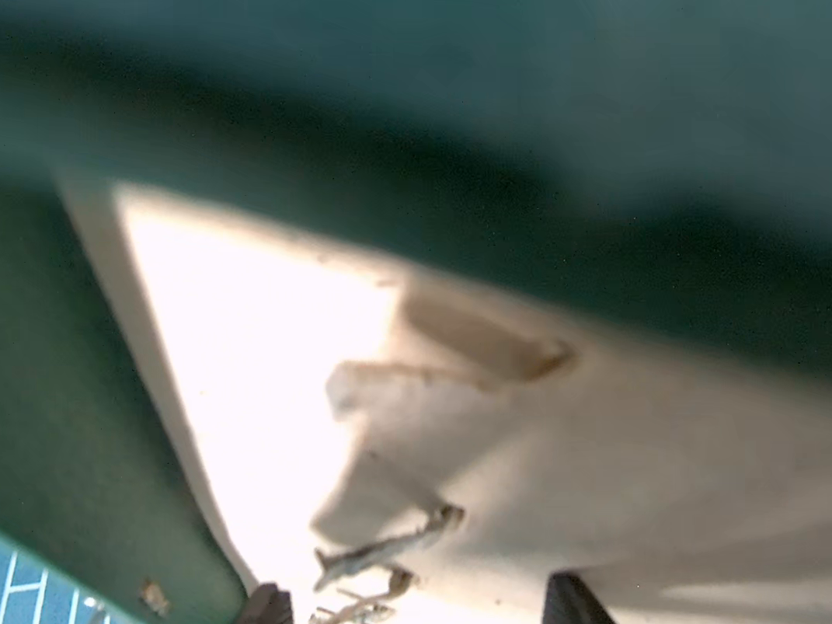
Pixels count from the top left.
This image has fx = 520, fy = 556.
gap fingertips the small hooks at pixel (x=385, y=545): 1.0 centimetres
